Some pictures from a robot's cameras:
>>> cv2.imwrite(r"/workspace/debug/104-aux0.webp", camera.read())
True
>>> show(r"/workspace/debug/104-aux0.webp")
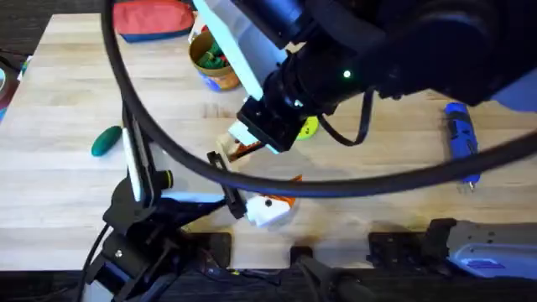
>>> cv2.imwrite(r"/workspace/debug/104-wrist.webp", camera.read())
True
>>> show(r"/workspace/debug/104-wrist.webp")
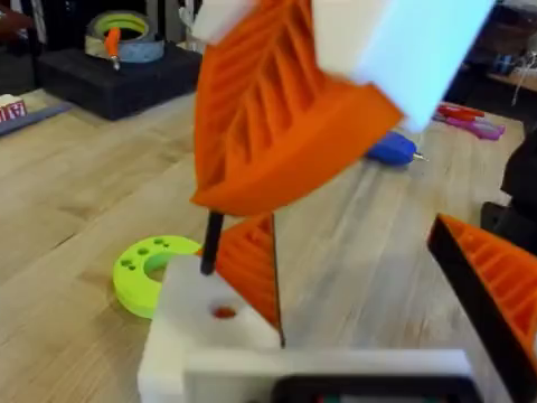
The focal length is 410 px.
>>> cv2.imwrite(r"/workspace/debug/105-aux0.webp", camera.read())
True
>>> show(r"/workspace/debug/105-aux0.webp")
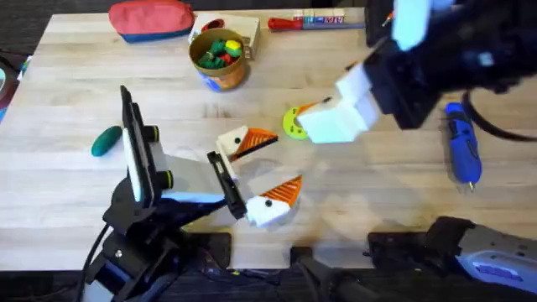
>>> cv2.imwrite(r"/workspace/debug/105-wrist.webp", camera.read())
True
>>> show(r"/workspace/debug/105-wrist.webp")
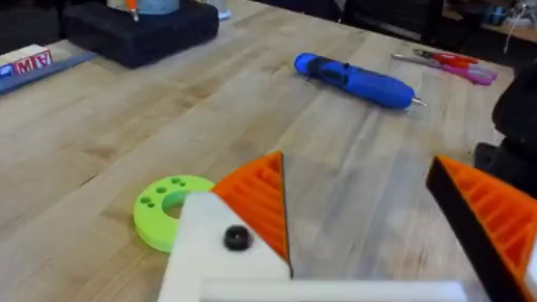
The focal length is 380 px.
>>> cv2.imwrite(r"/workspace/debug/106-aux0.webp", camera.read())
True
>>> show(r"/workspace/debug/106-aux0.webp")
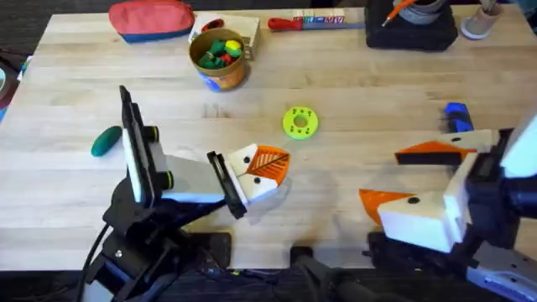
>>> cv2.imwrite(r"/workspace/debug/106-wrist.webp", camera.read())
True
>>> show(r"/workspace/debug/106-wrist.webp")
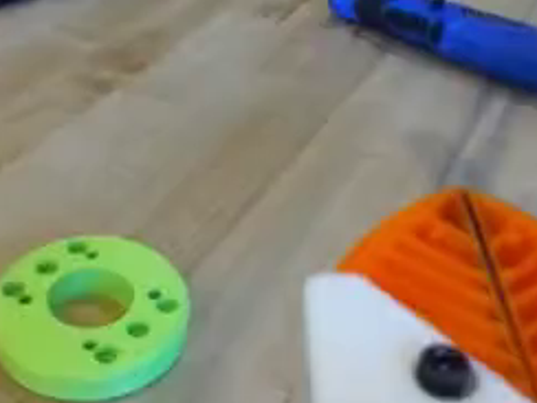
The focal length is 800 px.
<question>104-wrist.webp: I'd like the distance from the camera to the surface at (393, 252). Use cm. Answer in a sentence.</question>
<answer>The camera is 44.9 centimeters from the surface at (393, 252).</answer>
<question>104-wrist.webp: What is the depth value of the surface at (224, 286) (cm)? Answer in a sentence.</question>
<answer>The depth is 11.9 centimeters.</answer>
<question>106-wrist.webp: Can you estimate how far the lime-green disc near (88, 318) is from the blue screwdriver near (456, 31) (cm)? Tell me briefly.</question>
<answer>About 37.0 centimeters.</answer>
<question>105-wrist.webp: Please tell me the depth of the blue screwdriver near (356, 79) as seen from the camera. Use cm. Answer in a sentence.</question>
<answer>It's about 60.5 centimeters away.</answer>
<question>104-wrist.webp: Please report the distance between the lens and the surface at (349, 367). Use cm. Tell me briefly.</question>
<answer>8.9 centimeters.</answer>
